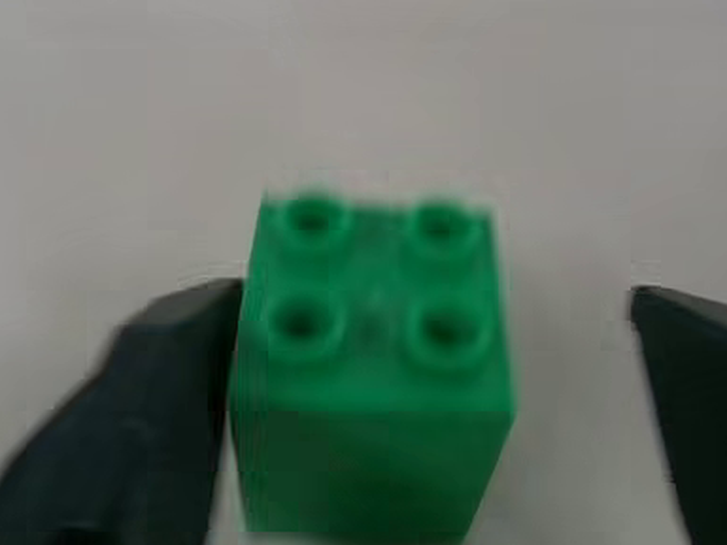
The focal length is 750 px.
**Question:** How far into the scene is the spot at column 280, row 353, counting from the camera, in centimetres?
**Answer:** Estimated at 8.7 centimetres.

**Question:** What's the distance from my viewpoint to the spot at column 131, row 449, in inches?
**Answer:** Depth: 2.6 inches.

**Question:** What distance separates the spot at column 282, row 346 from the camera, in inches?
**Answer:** 3.5 inches.

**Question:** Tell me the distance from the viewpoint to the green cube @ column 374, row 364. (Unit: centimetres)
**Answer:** The depth is 8.8 centimetres.

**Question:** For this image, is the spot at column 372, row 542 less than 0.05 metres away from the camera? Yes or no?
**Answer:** no

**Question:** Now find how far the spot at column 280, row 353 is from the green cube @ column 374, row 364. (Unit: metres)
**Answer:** Somewhere around 0.011 metres.

